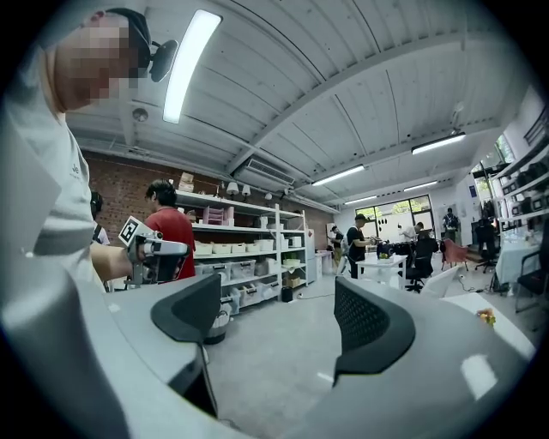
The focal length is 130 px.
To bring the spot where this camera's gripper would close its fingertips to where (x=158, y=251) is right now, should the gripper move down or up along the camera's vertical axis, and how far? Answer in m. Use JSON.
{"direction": "down", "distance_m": 0.029}

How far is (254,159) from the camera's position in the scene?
8.470 feet

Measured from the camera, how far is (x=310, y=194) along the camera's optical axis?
489.8 cm

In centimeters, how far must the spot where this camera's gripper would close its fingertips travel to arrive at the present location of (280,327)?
208.5

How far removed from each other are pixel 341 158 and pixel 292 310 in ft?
10.753

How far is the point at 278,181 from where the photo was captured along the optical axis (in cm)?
308.2

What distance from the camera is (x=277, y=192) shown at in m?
3.732

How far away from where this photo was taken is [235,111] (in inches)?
59.40

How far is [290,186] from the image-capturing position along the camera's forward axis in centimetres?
358.6

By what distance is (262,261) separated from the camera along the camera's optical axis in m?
2.393

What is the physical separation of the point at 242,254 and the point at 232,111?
2196 millimetres

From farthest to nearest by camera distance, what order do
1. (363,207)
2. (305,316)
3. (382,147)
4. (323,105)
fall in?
1. (363,207)
2. (382,147)
3. (305,316)
4. (323,105)

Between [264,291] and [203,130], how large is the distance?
9.951 ft

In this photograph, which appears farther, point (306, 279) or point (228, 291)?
point (306, 279)

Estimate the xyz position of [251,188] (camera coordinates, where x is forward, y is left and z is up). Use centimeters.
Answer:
(316.6, 56.6, 64.4)

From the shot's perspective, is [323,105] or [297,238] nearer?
[323,105]

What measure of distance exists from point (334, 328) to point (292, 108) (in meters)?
2.992

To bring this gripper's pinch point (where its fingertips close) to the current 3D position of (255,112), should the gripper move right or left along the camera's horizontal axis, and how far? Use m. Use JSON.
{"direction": "left", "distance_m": 0.269}

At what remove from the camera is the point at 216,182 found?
2697 mm

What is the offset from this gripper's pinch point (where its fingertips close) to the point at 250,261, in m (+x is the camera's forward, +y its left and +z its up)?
(1.998, 0.408, -0.766)

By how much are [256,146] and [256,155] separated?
1.908ft

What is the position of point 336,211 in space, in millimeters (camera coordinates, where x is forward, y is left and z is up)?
(5974, -3052, 126)

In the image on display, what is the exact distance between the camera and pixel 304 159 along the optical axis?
274.0 centimetres

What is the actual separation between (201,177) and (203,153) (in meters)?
0.523

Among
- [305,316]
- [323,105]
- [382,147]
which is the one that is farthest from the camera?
[382,147]

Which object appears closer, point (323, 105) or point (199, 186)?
point (323, 105)

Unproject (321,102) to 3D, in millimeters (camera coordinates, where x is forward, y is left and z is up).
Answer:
(1378, -637, 1519)
